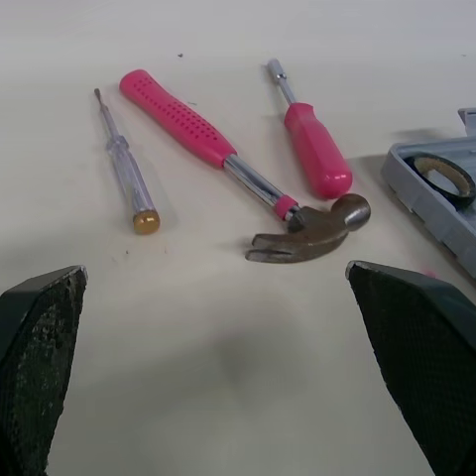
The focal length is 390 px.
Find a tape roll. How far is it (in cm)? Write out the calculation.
Pixel: (422, 163)
Edges: (419, 154), (473, 200)
Size in pixels = sqrt((473 - 419)**2 + (200 - 154)**2) = 71 px
True size ~ 4.1 cm
Depth = focal length * true size / size in pixels = 390 * 4.1 / 71 = 22.5 cm
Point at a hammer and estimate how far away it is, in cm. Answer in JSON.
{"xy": [316, 232], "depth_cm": 18.3}
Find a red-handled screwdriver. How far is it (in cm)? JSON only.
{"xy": [327, 171], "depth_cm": 21.2}
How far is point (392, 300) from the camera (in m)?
0.083
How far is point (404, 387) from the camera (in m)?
0.079
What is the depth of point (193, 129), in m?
0.220
